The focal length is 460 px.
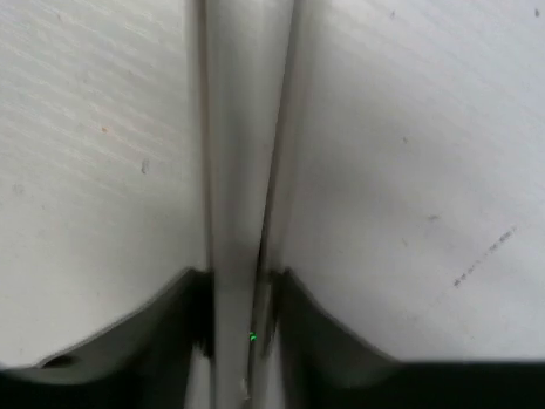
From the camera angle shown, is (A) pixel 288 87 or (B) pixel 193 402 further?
(B) pixel 193 402

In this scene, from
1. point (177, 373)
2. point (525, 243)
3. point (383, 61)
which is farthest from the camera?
point (525, 243)

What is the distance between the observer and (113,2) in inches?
4.60

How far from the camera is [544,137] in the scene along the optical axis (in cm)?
13.2

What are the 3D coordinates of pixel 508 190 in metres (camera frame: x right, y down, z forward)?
(0.070, -0.004, 0.138)

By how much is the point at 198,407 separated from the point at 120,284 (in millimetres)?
56

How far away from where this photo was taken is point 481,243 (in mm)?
144

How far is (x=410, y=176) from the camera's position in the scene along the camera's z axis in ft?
0.445

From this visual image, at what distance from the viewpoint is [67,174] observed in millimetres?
133

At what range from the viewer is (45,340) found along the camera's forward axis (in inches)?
6.07

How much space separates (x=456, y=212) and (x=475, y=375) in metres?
0.115

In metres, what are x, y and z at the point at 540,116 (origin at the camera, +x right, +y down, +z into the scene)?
(0.074, -0.024, 0.130)

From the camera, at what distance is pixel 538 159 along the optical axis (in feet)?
0.441

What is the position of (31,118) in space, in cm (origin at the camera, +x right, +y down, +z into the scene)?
(-6.8, -2.4, 12.7)

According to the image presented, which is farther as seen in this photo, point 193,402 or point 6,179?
point 193,402

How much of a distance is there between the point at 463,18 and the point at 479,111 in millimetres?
25

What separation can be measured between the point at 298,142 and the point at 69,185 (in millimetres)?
68

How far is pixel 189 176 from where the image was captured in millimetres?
134

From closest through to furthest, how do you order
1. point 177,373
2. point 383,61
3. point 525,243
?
point 177,373, point 383,61, point 525,243

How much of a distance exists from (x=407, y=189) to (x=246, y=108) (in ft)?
0.172

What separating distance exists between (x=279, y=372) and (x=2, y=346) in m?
0.098

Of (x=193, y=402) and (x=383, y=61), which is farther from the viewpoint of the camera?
(x=193, y=402)

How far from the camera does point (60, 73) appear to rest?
123mm
